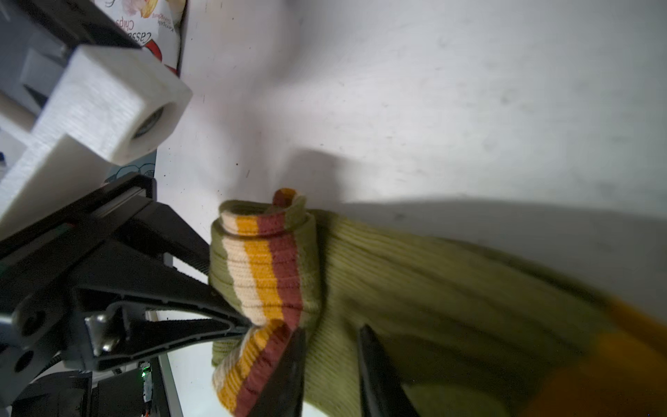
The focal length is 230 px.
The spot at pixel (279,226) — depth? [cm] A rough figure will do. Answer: 10 centimetres.
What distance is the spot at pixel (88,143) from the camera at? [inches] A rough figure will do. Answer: 3 inches.
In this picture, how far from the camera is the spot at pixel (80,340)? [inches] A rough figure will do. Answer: 4 inches.
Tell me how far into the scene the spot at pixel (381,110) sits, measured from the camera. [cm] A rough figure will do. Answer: 9 centimetres.
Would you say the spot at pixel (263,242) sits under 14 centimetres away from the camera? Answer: Yes.
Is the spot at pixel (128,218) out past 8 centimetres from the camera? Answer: Yes.
